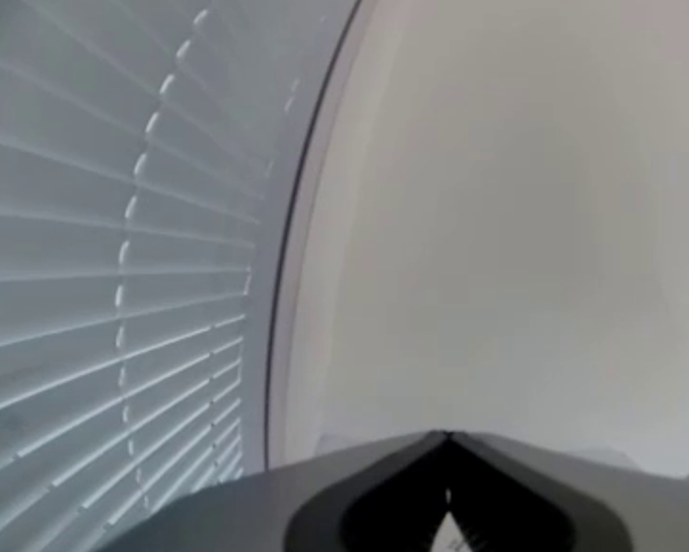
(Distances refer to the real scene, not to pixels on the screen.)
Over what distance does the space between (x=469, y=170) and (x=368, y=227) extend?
0.223m

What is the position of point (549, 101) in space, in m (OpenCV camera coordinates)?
(0.396, -0.385, 0.452)

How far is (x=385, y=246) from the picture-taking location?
0.541 metres

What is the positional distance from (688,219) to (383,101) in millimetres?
803

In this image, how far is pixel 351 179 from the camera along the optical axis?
0.533m

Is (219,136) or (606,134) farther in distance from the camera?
(606,134)

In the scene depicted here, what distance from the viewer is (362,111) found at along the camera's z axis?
1.658ft

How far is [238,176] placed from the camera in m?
0.234

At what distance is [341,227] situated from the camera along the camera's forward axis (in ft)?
1.800

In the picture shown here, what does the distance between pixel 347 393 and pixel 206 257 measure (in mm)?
457

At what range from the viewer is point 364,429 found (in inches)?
23.08

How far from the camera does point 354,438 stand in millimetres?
593

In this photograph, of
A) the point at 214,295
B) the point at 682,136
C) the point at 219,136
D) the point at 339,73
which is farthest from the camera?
the point at 682,136

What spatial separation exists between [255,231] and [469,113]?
0.470 m

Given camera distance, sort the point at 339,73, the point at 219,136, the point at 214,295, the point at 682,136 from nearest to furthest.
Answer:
1. the point at 219,136
2. the point at 214,295
3. the point at 339,73
4. the point at 682,136

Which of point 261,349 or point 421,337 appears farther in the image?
point 421,337

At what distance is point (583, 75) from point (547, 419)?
0.818 m

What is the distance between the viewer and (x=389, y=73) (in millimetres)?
511

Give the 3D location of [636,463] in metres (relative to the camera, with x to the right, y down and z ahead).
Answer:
(0.791, 0.546, 0.433)

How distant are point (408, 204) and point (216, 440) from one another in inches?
18.29

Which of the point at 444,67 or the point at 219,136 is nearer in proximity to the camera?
the point at 219,136

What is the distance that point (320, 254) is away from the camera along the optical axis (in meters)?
0.557

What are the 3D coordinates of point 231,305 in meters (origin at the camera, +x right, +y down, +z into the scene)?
(-0.102, 0.025, 0.263)
